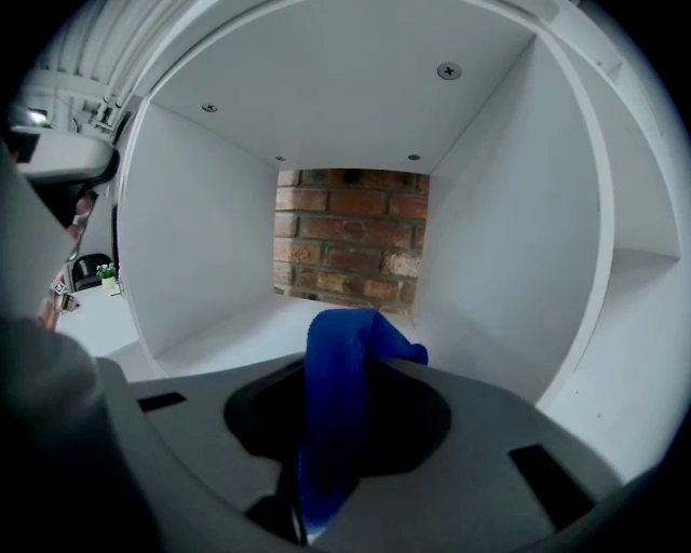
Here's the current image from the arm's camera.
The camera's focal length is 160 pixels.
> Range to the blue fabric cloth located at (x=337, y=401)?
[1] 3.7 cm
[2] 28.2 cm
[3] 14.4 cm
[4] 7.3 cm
[4] 7.3 cm
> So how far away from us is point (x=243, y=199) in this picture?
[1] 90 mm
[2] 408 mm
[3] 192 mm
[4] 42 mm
[3] 192 mm
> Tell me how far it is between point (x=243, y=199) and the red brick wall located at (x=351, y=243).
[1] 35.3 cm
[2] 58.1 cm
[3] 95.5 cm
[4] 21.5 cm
[4] 21.5 cm
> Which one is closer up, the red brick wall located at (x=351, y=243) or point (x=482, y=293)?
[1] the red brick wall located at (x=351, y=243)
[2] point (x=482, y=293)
[2] point (x=482, y=293)
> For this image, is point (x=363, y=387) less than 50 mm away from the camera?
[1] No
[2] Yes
[1] No
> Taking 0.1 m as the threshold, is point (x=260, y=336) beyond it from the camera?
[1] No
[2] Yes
[2] Yes
